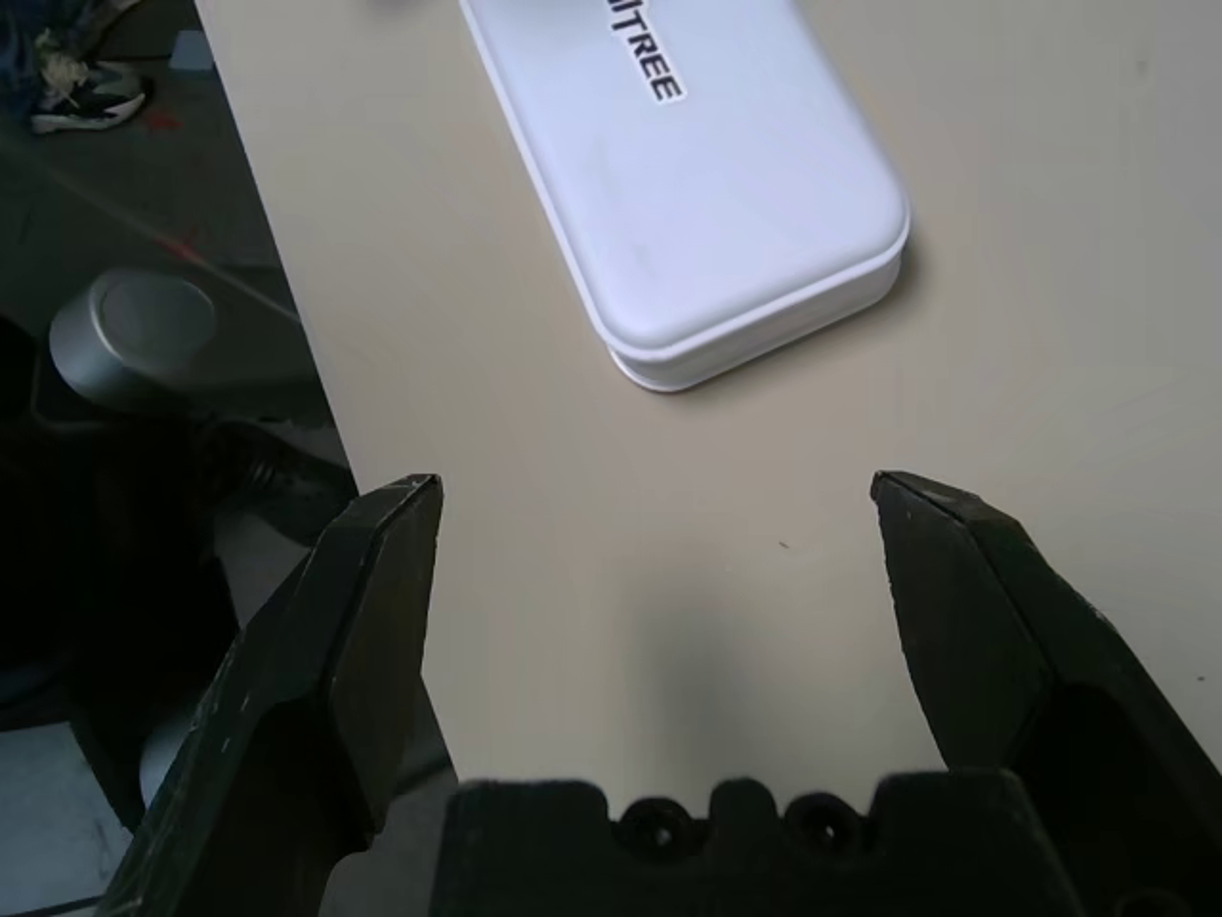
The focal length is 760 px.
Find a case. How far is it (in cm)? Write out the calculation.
Location: (707, 182)
Edge pixels: (545, 207), (837, 83)
Size in pixels = sqrt((837 - 545)^2 + (207 - 83)^2) = 317 px
Physical size ≈ 8.6 cm
Depth = focal length * physical size / size in pixels = 760 * 8.6 / 317 = 20.6 cm
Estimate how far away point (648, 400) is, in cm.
21.2
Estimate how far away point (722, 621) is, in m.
0.19
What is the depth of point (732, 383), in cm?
20.9
